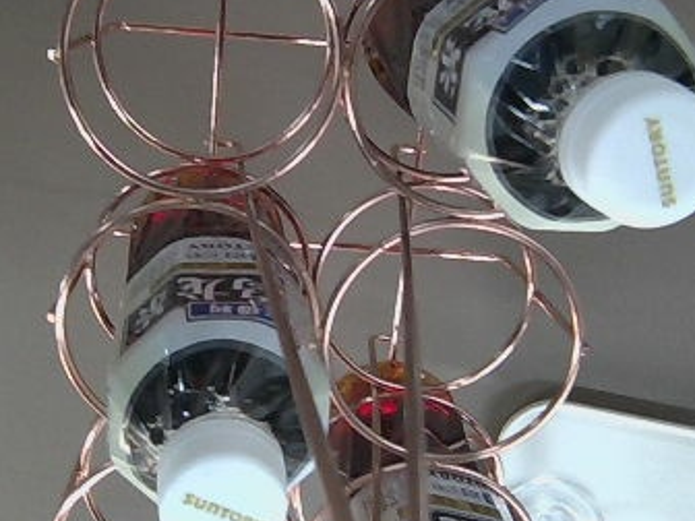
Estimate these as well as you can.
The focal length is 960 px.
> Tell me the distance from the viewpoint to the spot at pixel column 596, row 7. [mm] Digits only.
255
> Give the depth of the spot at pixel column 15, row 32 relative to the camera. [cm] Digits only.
50.8
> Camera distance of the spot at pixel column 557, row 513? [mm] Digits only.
590
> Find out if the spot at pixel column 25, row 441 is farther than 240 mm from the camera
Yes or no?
yes
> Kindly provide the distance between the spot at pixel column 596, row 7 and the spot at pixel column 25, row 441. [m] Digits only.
0.444
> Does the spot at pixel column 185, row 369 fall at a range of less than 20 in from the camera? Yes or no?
yes
